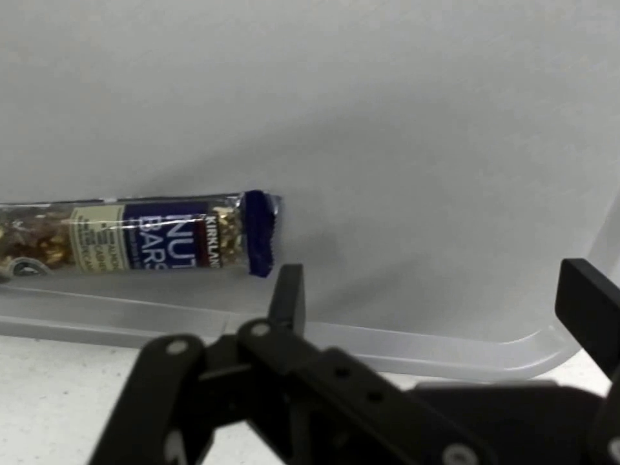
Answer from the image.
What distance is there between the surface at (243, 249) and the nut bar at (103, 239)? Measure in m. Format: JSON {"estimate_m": 0.067}
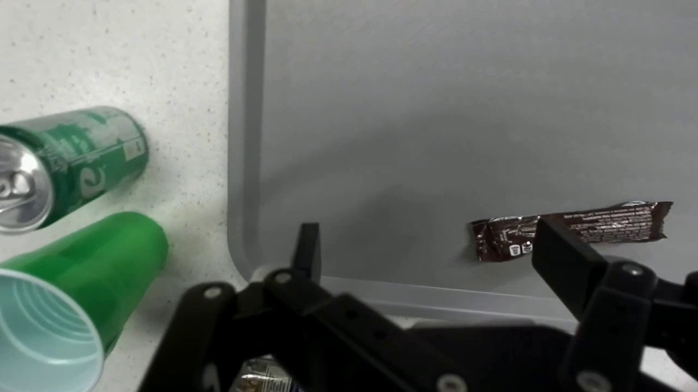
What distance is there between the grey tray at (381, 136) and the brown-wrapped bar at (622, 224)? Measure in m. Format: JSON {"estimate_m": 0.183}
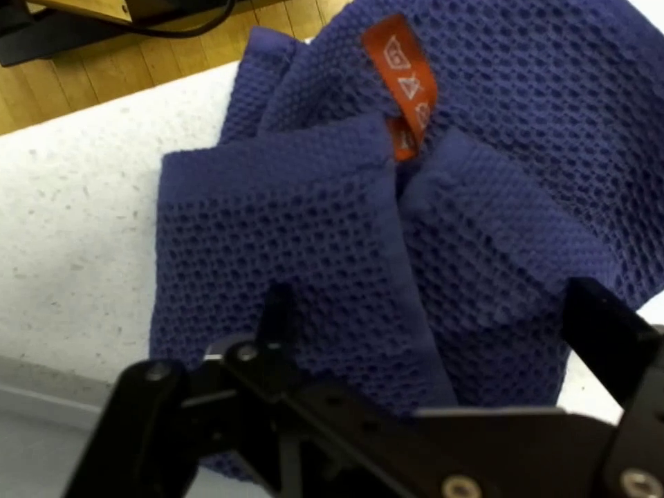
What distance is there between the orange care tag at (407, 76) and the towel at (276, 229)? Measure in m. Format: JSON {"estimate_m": 0.069}
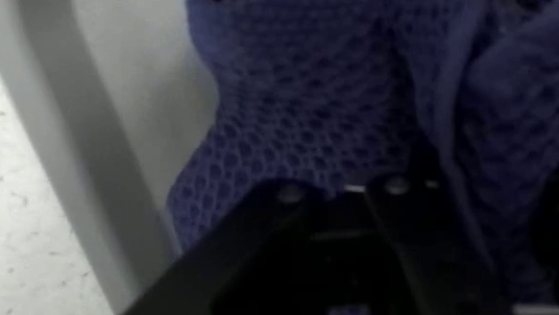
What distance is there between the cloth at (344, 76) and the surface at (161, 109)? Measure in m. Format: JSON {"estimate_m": 0.085}
